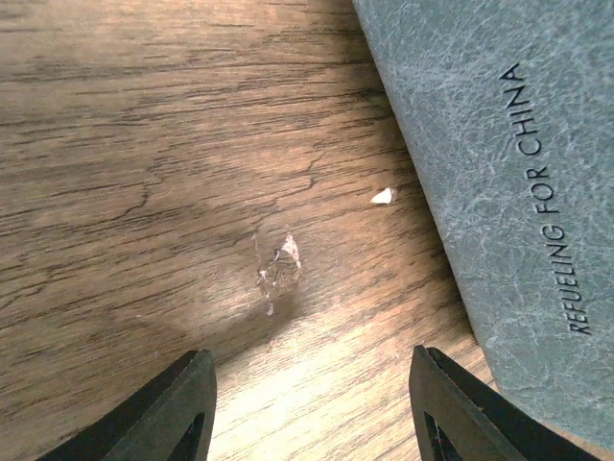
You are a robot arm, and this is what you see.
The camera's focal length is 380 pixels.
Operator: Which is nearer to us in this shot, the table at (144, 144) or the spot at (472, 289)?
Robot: table at (144, 144)
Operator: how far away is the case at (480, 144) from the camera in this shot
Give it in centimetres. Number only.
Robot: 8.3
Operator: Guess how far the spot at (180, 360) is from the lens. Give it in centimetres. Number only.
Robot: 8.3
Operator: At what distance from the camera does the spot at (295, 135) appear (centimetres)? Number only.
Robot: 10.5
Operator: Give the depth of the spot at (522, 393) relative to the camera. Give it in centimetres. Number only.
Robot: 12.7
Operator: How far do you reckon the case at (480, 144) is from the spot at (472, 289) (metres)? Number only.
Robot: 0.049
